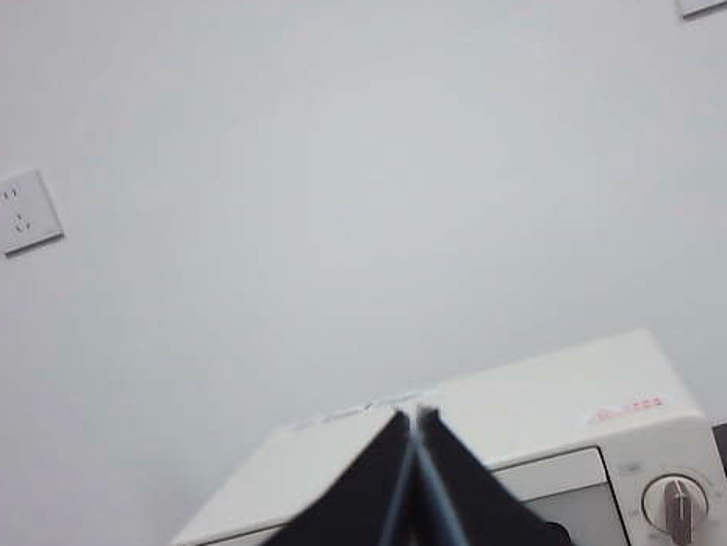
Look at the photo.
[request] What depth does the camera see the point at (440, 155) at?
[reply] 823 mm.
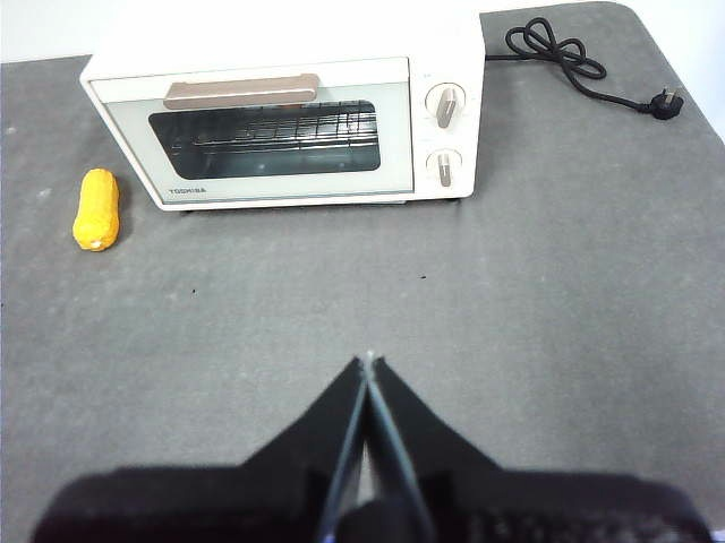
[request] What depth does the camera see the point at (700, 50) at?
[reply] 796 mm.
